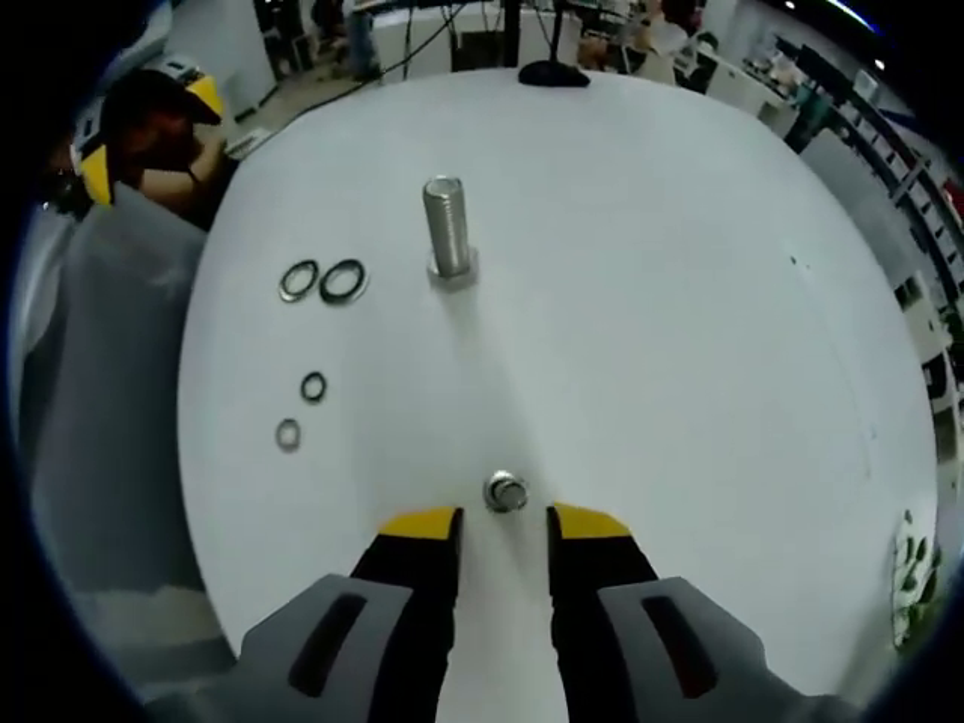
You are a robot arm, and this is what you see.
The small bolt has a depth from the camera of 14.6 centimeters.
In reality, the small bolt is 2.0 centimeters wide.
